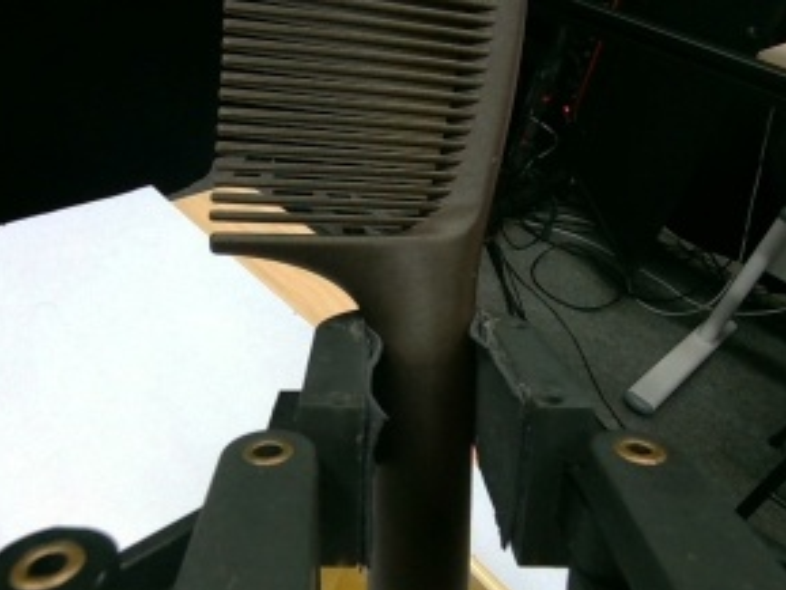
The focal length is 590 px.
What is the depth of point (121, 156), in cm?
77.6
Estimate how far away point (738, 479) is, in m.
1.224
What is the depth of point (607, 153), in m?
1.623
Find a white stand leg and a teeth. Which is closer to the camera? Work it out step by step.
White stand leg: at (662, 379), depth ≈ 137.3 cm
Teeth: at (349, 77), depth ≈ 9.7 cm
Comparison: 9.7 < 137.3
Closer: teeth
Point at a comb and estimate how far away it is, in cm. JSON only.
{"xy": [363, 120], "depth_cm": 9.7}
